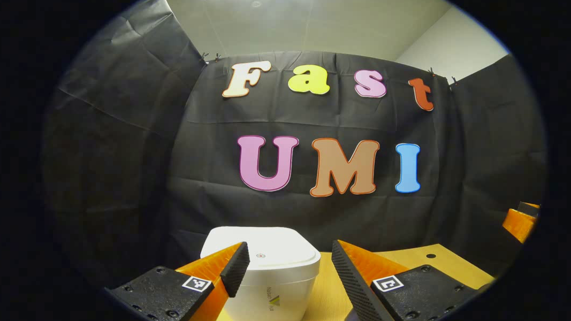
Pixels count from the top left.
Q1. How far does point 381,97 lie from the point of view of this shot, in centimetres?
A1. ~74.1 centimetres.

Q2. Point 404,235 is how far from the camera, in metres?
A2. ~0.610 metres.

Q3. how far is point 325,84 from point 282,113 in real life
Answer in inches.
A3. ~11.8 inches.

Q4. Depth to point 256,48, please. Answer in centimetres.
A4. ~166.2 centimetres.

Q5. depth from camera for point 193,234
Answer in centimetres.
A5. ~76.0 centimetres.

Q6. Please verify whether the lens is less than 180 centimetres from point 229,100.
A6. Yes.

